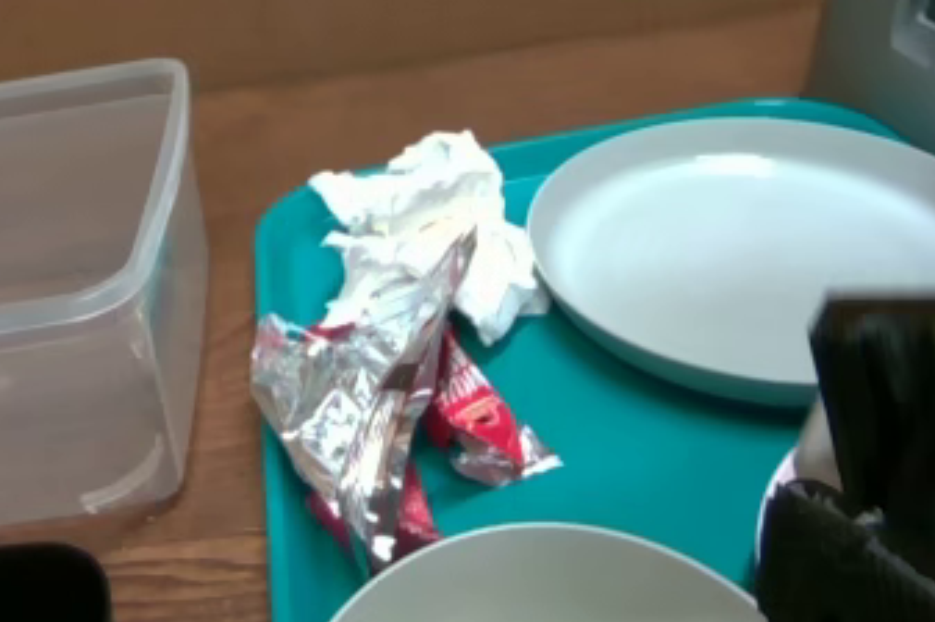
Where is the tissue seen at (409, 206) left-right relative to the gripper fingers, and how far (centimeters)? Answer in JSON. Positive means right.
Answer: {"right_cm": 3.0}
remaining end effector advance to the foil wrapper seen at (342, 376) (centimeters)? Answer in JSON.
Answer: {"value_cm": 16.3}
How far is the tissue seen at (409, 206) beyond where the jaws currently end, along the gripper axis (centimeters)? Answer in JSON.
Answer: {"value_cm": 25.6}
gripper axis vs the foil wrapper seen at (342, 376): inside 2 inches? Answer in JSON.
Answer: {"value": false}
